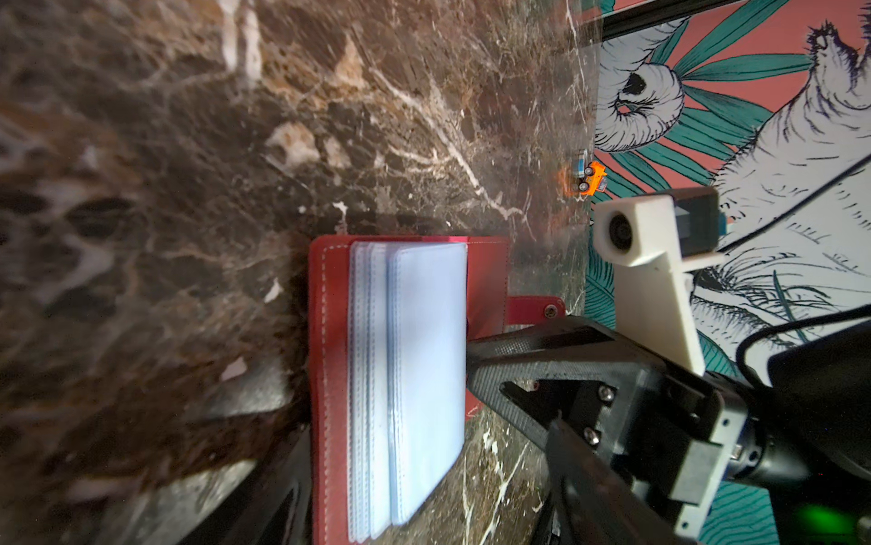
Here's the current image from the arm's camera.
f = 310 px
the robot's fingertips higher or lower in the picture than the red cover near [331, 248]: lower
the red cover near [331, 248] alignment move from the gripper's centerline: 0.028 m to the left / 0.051 m up
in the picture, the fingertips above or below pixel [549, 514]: above
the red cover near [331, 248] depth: 0.090 m
